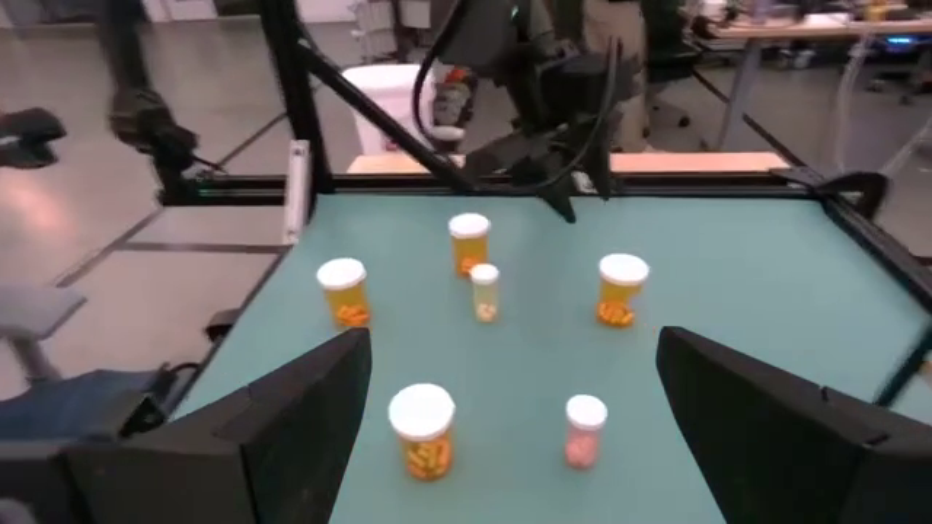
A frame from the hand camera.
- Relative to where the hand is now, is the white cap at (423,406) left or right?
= left
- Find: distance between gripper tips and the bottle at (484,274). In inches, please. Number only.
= 14.3
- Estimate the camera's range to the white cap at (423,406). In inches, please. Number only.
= 13.3
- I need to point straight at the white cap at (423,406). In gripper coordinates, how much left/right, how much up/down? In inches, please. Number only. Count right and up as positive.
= (-1.7, -6.2)
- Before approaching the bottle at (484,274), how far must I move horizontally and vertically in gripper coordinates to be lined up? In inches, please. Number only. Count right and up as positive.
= (0.2, -4.7)
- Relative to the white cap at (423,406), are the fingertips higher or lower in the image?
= higher
